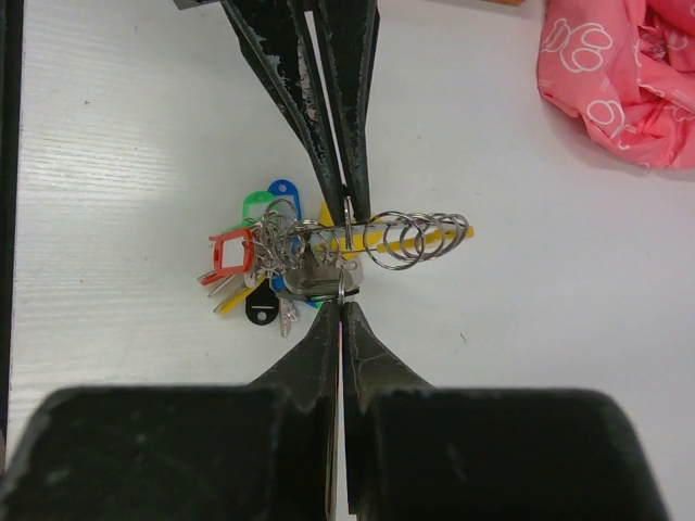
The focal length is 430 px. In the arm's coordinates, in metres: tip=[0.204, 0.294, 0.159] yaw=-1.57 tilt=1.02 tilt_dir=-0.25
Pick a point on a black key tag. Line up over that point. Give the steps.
Black key tag: pixel (262, 303)
Where the gripper would land: (261, 303)
Gap right in the image ≈ 0.000 m
Gap up in the image ≈ 0.001 m
Image right, in the arm's axes = (cos(yaw), sin(yaw)) = (cos(-1.57), sin(-1.57)) = (0.001, -1.000)
Image up, in the arm's axes = (-sin(yaw), cos(yaw)) = (1.000, 0.001)
Move = gap right * image right + gap up * image up = 0.000 * (0.001, -1.000) + 0.001 * (1.000, 0.001) = (0.001, 0.000) m
Goal = tip + move = (0.204, 0.294) + (0.001, 0.000) = (0.205, 0.294) m
Distance to move = sqrt(0.001^2 + 0.000^2) = 0.001 m
Lined up already (within 0.02 m)? 0.001 < 0.02, so yes
